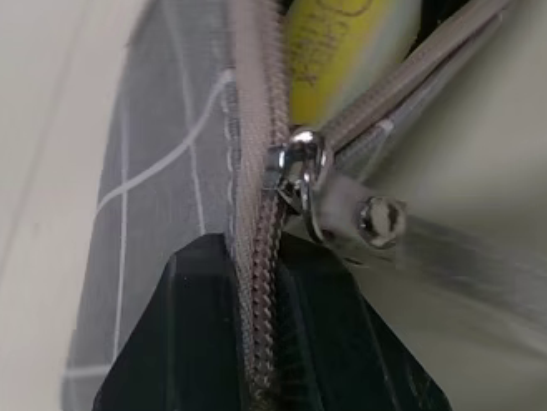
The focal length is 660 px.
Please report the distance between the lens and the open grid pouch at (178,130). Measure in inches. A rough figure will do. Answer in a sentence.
The range from the camera to the open grid pouch at (178,130) is 5in.

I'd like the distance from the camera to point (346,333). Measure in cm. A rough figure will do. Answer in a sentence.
Relative to the camera, point (346,333) sits at a depth of 7cm.

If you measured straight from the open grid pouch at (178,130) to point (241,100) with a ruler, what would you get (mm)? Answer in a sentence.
Taking depth into account, the open grid pouch at (178,130) and point (241,100) are 34mm apart.

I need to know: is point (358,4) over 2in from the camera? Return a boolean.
true

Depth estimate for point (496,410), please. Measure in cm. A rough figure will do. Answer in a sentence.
The camera is separated from point (496,410) by 11cm.

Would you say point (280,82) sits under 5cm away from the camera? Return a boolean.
false

